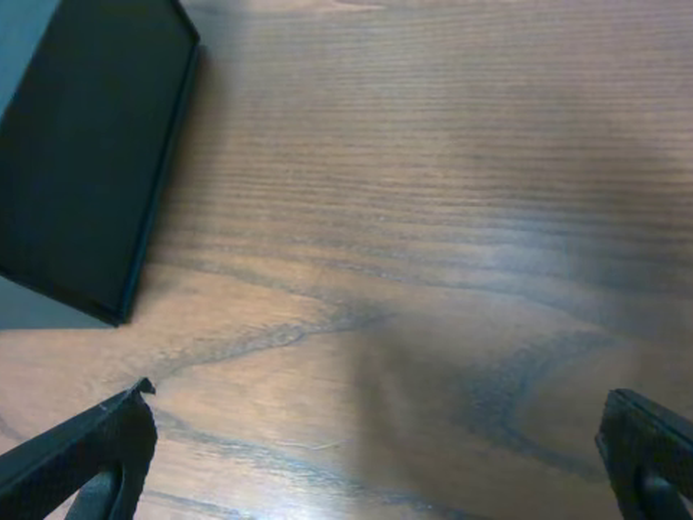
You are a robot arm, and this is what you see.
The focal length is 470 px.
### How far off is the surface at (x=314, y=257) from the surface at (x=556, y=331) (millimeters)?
About 102 millimeters

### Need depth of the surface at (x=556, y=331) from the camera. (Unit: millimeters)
About 168 millimeters

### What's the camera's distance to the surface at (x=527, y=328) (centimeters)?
About 17.1 centimeters

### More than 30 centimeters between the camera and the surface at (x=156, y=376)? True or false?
False

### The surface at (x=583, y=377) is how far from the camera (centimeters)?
About 15.9 centimeters

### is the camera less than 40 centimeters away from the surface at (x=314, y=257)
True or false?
True

